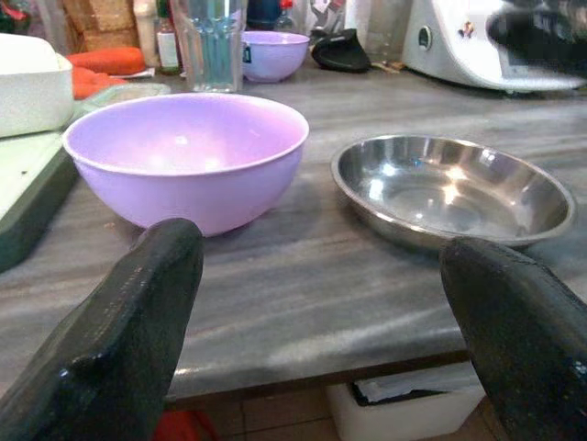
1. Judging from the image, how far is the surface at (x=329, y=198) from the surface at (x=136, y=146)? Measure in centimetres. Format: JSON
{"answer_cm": 14}
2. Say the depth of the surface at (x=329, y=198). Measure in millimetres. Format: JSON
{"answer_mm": 282}
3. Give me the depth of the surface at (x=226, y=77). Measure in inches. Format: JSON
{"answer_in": 17}
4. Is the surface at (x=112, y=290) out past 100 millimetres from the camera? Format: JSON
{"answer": false}
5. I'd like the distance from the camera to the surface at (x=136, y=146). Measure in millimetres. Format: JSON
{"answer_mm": 262}
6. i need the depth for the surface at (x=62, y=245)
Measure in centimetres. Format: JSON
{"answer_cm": 23}
